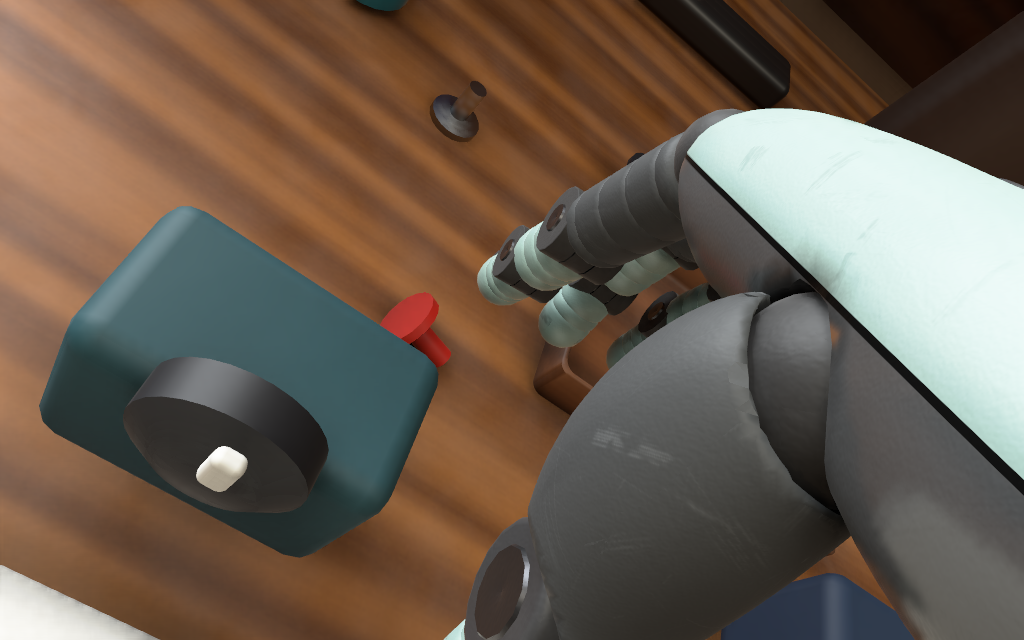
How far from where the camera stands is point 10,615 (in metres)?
0.166

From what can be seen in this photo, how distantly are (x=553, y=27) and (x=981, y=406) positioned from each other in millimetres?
503

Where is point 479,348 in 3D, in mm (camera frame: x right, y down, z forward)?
(-15, 13, 353)

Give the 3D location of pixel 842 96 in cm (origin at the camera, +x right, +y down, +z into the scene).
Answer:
(32.7, -22.1, 77.2)

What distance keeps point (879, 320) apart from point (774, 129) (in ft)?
0.142

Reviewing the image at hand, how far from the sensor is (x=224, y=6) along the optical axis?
358mm

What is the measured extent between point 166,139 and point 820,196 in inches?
11.35

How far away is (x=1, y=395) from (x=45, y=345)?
0.021 m

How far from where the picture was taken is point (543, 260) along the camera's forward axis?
0.172m

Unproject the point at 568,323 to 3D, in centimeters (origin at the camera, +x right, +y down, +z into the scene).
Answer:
(1.5, 0.1, 20.5)

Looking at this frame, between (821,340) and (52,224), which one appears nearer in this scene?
(821,340)

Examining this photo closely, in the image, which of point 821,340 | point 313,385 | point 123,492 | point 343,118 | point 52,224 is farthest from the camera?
point 343,118

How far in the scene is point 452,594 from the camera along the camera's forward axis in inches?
11.44

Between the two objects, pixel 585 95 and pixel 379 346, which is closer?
pixel 379 346

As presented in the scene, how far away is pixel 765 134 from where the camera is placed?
101 mm

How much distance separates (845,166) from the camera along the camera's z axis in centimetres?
8.5

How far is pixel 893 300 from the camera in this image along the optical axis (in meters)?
0.066

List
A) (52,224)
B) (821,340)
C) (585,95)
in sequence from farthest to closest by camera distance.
(585,95) > (52,224) > (821,340)

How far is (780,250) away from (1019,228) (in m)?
0.023

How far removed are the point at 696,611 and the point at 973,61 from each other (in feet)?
1.773

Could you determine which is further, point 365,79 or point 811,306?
point 365,79

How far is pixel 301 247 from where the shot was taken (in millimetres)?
322

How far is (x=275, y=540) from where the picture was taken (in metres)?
0.219
